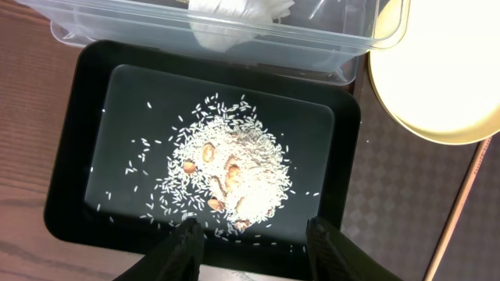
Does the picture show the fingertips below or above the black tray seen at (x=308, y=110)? below
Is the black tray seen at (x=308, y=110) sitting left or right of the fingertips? right
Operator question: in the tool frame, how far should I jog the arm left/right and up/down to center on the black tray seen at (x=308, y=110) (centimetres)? right: 6.2 centimetres / down: 2.0 centimetres
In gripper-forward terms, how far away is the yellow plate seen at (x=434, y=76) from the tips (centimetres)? approx. 21.9 centimetres
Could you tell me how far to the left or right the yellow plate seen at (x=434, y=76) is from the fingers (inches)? right: 8.2 inches
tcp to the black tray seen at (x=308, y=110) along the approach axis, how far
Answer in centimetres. approx. 19.5 centimetres
